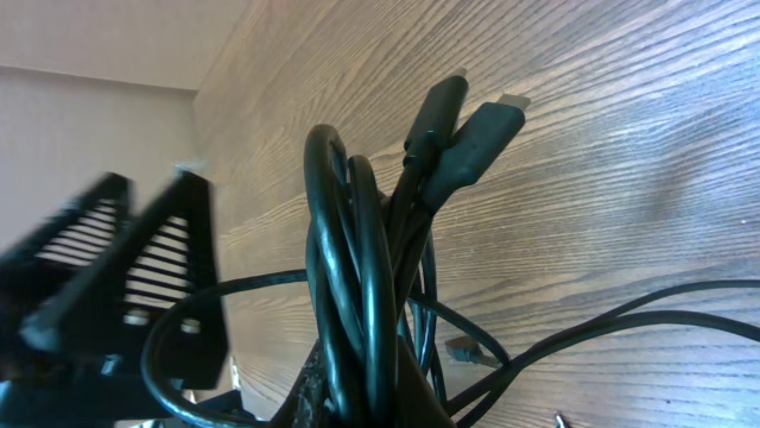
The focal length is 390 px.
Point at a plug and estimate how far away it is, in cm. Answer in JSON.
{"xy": [483, 136], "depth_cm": 9.4}
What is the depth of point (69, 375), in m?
0.135
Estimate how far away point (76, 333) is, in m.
0.126
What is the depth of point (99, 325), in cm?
13.1
